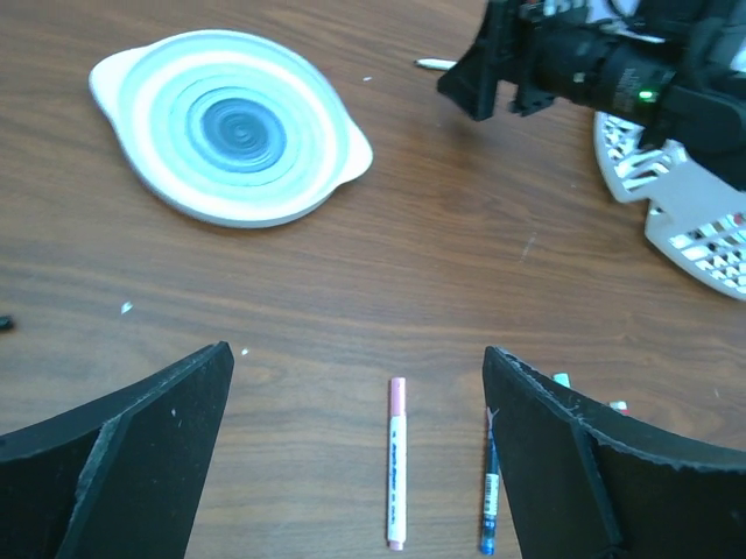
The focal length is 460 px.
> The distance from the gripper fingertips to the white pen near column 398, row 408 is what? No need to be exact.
Distance is 9 in.
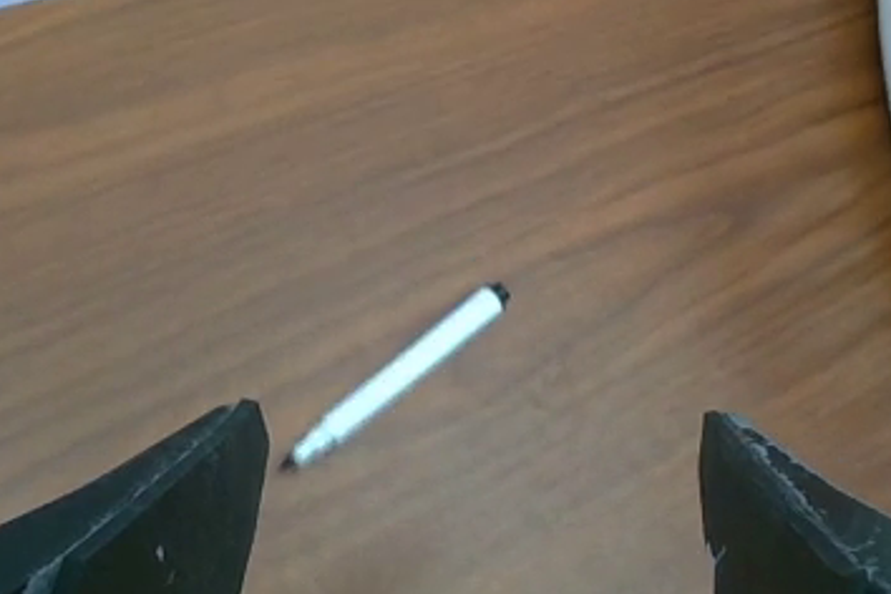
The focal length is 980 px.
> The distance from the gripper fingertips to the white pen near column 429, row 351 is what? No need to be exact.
Distance is 6 in.
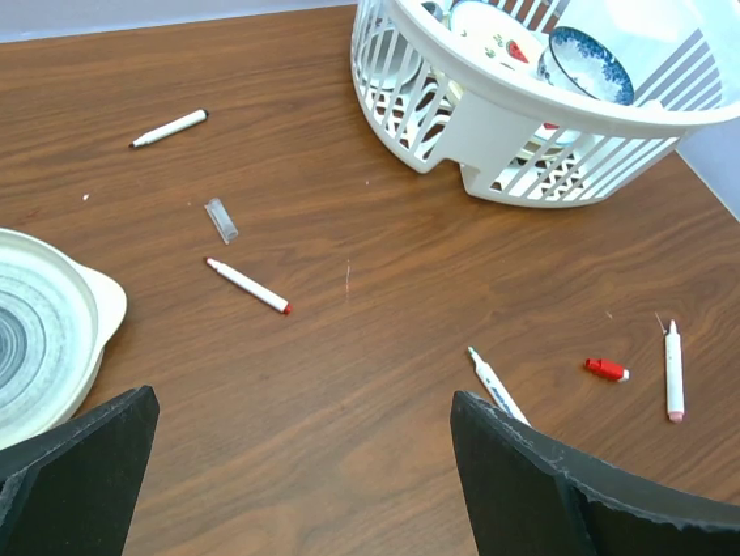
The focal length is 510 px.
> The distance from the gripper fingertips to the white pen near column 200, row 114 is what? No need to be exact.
Distance is 17 in.
